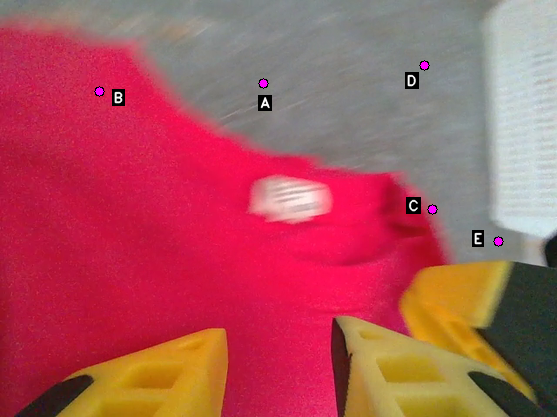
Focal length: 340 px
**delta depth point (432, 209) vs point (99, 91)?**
195 millimetres

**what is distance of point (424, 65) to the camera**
327 millimetres

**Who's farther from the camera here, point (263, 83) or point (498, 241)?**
point (498, 241)

